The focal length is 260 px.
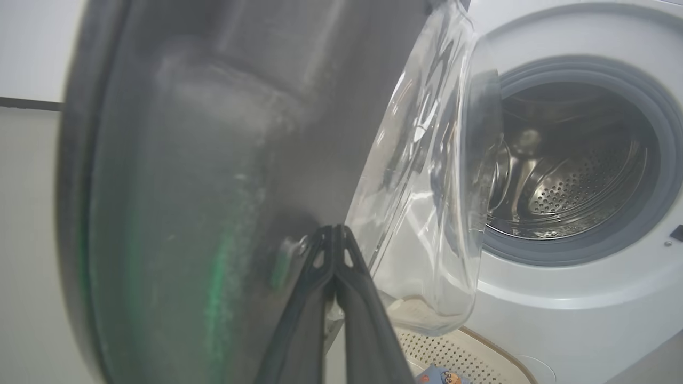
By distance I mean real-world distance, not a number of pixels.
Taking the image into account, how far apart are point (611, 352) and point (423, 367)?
326mm

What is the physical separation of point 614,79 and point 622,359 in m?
0.443

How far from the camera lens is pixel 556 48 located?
331 millimetres

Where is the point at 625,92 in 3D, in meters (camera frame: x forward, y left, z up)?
(0.318, -0.365, 0.117)

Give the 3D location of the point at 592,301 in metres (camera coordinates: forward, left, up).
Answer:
(0.411, -0.412, -0.190)

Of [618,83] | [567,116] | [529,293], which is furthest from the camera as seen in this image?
[529,293]

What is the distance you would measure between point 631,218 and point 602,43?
0.835 feet

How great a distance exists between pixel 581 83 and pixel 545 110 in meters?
0.055

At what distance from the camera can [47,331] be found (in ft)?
1.465

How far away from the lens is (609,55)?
0.305 m

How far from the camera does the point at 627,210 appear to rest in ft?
1.202

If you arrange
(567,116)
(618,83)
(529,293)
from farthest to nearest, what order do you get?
1. (529,293)
2. (567,116)
3. (618,83)

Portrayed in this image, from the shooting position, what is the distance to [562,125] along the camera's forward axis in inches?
15.49

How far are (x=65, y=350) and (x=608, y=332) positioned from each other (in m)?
0.920

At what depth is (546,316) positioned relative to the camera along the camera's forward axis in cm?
45.1

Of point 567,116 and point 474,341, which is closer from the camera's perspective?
point 567,116

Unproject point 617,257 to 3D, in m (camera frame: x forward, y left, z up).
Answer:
(0.383, -0.424, -0.111)

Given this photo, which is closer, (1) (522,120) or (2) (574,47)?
(2) (574,47)

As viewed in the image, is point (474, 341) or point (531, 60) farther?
point (474, 341)

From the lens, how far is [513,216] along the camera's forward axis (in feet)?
1.561

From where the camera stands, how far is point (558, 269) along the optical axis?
43.5 centimetres

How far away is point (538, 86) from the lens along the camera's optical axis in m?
0.362

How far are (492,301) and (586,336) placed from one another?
15.0cm
